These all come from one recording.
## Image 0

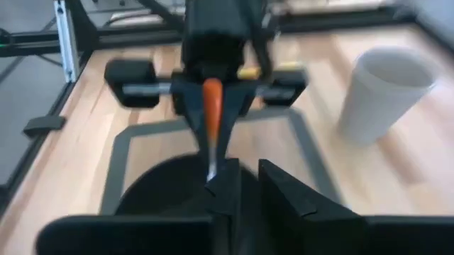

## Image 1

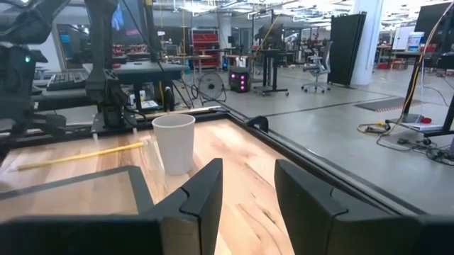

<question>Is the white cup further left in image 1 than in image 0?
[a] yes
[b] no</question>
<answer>a</answer>
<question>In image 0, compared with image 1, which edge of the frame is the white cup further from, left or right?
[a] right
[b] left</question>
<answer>b</answer>
